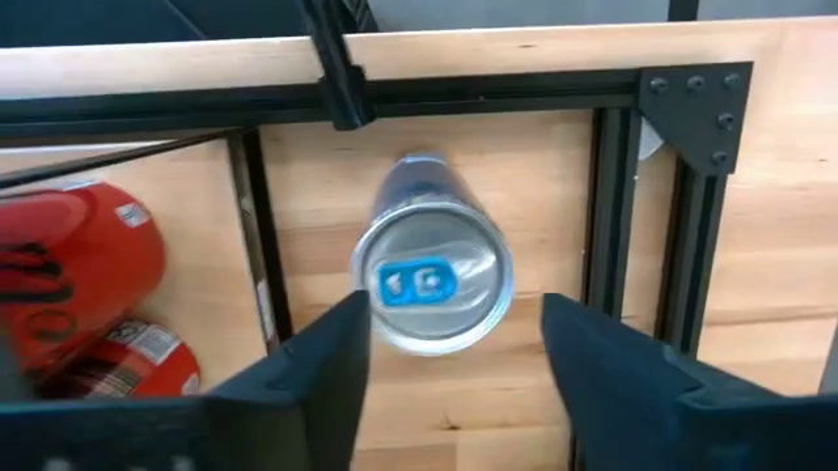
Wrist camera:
Along the approach direction, how far must the gripper still advance to reach the black tabletop rail near x=609, y=223?
A) 147 mm
B) 37 mm
C) 74 mm
A)
To get my fingers lined up with the black tabletop rail near x=609, y=223, which way and how far do I move sideways?
A) right 99 mm
B) left 99 mm
A)
